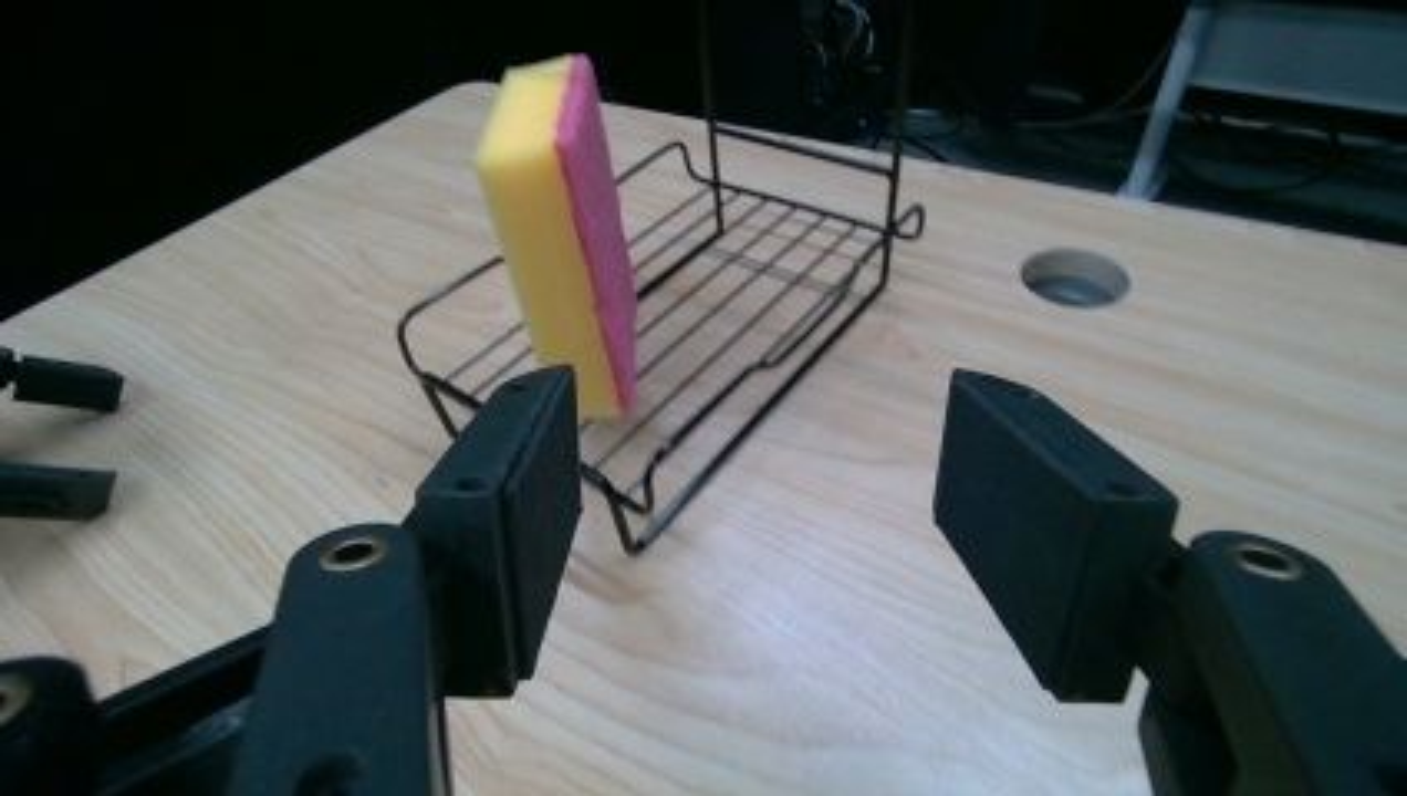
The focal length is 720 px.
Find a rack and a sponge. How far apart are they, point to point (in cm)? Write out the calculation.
Rack: pixel (758, 266), depth ≈ 39.5 cm
Sponge: pixel (545, 154), depth ≈ 19.9 cm
Difference in the image plane ≈ 7.4 cm
Depth difference = 39.5 - 19.9 = 19.6 cm
Total distance = √(difference in the image plane² + depth difference²) = √(7.4² + 19.6²) = 21.0 cm
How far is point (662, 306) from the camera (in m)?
0.379
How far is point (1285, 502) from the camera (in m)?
0.254
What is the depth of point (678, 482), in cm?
29.4
